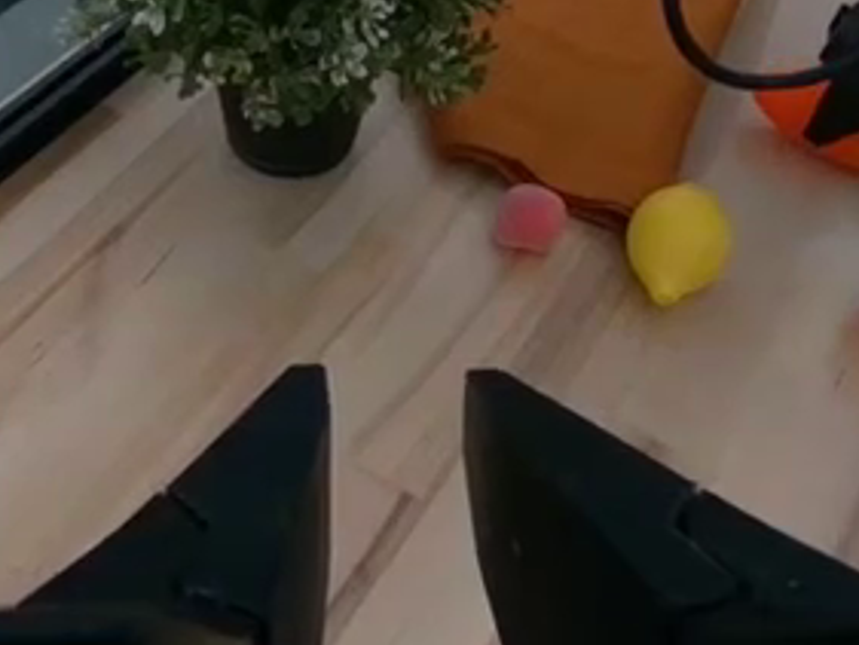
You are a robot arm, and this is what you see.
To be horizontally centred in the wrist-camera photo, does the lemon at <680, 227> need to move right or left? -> left
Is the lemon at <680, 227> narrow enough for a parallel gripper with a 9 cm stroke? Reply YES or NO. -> YES
